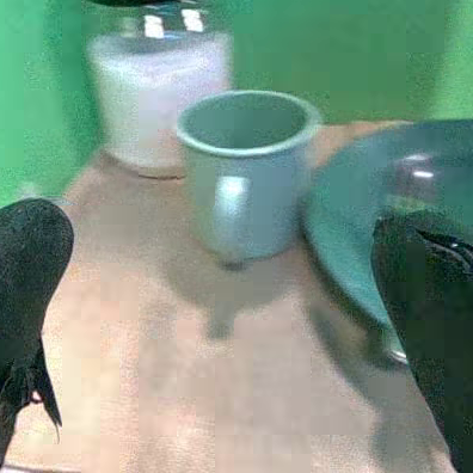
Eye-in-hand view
The z-distance from the camera to the cup is 31.9 cm.
The physical width of the cup comes out to 6.9 cm.
Based on the photo, the length of the cup is estimated at 10.5 cm.
